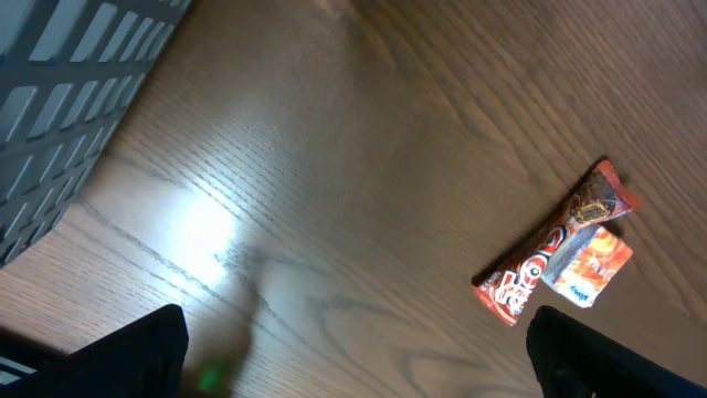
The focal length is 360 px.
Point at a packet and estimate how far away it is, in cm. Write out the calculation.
Position in the image: (600, 200)
Edges: (487, 306), (619, 180)
Span in the image = sqrt((619 - 487)^2 + (306 - 180)^2) = 182 px
True span ≈ 17.1 cm
Distance from the camera = focal length * true span / span in the image = 360 * 17.1 / 182 = 33.8 cm
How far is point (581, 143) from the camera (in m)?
0.334
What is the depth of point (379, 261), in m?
0.343
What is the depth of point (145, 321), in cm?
8.1
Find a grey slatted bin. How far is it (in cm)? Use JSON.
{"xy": [82, 45], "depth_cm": 15.0}
